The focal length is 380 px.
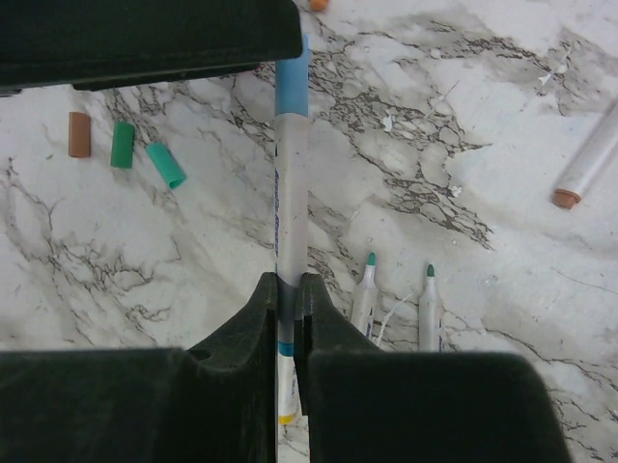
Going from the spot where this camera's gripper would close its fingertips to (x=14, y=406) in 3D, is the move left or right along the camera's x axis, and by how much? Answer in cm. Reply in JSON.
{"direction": "left", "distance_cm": 1.8}

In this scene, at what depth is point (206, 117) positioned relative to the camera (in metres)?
0.247

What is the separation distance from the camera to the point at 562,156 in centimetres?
20.3

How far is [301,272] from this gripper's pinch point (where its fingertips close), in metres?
0.008

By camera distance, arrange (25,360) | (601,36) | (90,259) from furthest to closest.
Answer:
(90,259), (601,36), (25,360)

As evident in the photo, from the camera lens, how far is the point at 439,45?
0.706ft

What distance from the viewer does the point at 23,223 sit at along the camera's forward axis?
0.282 metres

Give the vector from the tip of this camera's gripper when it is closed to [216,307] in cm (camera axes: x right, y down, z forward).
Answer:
(-5.5, 3.0, 10.1)

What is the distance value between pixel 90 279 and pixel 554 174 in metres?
0.305

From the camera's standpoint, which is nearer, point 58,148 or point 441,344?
point 441,344

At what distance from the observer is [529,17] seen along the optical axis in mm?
205

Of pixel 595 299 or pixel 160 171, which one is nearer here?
pixel 595 299

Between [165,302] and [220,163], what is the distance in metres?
0.101

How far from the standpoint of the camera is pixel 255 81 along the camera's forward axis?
23.9 cm

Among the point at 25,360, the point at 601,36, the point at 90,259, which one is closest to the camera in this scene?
the point at 25,360

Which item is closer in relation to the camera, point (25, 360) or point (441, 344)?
point (25, 360)

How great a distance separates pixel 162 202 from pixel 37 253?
0.112 metres

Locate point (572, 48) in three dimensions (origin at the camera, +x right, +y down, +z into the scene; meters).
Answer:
(0.140, -0.099, 0.201)

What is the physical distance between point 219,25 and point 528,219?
7.47 inches

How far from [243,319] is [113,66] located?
0.214ft

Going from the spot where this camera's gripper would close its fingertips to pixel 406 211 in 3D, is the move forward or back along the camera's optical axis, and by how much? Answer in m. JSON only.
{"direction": "forward", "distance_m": 0.073}

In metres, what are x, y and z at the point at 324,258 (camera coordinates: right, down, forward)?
(0.009, 0.015, 0.233)

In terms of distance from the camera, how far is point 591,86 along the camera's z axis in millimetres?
199

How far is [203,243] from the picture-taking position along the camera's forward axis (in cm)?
25.0

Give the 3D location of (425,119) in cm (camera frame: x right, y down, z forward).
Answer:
(6.6, -6.6, 21.8)

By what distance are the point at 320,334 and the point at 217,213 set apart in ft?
0.578

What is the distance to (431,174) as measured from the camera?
21.8cm
